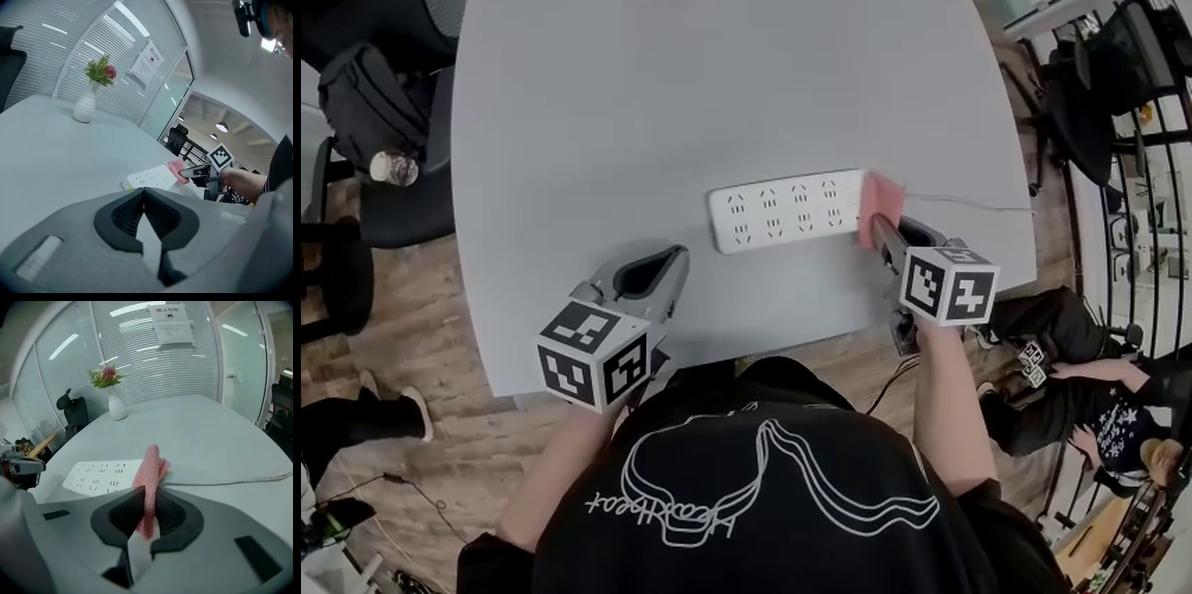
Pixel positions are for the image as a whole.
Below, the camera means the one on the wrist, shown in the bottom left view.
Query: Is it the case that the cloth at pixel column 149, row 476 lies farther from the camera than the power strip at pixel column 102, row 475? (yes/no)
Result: no
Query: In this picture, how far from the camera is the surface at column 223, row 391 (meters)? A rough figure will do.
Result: roughly 0.66 meters
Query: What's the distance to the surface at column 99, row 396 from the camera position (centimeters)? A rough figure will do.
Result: roughly 86 centimeters
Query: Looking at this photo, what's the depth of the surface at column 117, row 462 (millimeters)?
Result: roughly 183 millimeters
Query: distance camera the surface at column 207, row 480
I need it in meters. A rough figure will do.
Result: roughly 0.13 meters
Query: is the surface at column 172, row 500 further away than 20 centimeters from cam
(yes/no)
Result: no
